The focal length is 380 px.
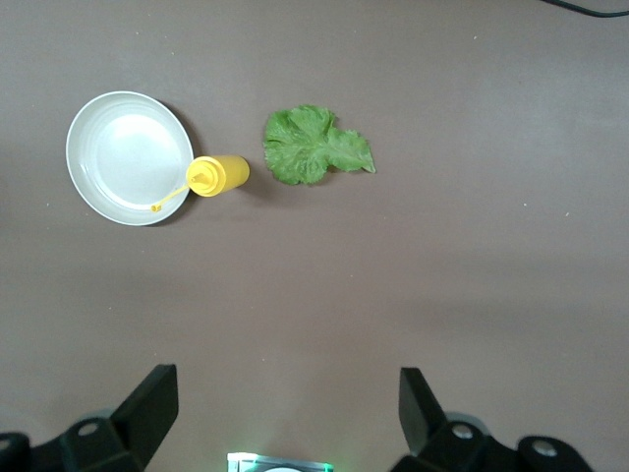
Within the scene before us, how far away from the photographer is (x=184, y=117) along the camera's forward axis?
0.572 metres

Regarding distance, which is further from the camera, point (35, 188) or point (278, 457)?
point (278, 457)

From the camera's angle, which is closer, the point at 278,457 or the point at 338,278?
the point at 338,278

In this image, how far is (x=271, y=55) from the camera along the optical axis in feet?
1.789

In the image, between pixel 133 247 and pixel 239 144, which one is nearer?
pixel 239 144

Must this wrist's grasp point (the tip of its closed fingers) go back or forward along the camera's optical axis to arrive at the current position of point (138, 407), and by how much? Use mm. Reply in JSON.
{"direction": "back", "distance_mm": 46}

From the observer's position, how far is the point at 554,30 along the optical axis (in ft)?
1.692

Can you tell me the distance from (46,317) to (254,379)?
38.0 centimetres

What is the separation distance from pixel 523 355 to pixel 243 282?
1.558ft

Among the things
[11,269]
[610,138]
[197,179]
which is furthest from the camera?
[11,269]

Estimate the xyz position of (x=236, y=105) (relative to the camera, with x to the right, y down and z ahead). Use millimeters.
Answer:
(-120, -196, 564)

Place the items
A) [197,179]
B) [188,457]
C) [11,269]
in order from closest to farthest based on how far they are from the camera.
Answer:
[197,179], [11,269], [188,457]

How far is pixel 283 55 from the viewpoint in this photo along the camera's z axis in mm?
544

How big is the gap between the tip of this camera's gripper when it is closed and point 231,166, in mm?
378

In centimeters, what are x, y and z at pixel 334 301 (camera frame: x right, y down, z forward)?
(2.9, 10.4, 62.0)

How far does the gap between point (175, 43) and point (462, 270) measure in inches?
21.68

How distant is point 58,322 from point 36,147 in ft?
0.976

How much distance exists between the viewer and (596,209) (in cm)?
56.3

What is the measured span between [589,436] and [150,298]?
78.1cm

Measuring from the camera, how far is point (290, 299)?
624 mm

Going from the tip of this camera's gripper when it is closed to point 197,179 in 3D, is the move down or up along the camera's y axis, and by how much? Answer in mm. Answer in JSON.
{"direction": "up", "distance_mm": 126}

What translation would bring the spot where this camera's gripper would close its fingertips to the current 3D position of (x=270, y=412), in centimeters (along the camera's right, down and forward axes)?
(-7.1, 25.1, 50.9)

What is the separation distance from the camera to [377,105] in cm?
55.1

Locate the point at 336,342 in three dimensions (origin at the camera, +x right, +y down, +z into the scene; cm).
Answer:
(3.3, 17.5, 63.5)

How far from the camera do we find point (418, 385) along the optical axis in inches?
5.11

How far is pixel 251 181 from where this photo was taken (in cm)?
58.7

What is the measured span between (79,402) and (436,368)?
0.648 meters
